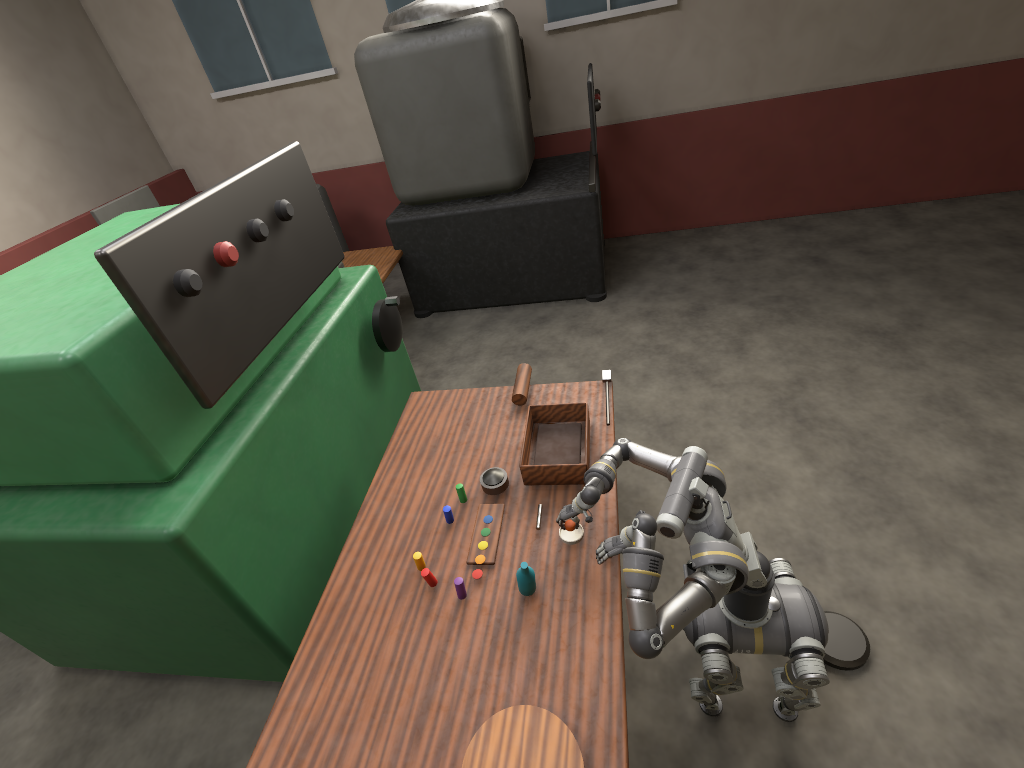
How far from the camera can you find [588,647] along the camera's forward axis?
173.0 cm

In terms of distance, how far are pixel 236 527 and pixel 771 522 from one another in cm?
277.0

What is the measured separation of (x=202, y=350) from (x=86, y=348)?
1.134 feet

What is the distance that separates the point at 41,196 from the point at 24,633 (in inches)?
176.69

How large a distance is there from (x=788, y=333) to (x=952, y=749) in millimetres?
2983

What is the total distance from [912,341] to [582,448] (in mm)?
3169

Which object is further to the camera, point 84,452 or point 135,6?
point 135,6

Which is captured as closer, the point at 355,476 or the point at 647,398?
the point at 355,476

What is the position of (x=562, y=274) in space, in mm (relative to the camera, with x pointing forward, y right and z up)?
(5156, 510, 1105)

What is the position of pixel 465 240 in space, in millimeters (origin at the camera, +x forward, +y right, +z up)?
(5060, -461, 1421)

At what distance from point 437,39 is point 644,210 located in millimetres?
3047

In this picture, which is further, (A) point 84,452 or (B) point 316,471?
(B) point 316,471

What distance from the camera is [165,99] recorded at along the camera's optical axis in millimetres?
6084

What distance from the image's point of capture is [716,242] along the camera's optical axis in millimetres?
5819

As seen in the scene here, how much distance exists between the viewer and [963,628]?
2332 millimetres

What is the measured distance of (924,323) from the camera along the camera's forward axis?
159.97 inches

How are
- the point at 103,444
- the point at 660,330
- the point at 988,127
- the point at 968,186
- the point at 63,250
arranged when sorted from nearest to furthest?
the point at 103,444 < the point at 63,250 < the point at 660,330 < the point at 988,127 < the point at 968,186

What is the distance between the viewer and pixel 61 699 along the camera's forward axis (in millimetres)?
2835

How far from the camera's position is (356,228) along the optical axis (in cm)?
677.2

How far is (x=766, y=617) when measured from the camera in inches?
77.07

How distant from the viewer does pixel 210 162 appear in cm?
649.5

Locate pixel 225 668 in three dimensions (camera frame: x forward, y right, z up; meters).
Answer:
(2.629, -1.474, -1.464)

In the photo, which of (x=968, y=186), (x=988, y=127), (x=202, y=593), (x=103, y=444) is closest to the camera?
(x=103, y=444)
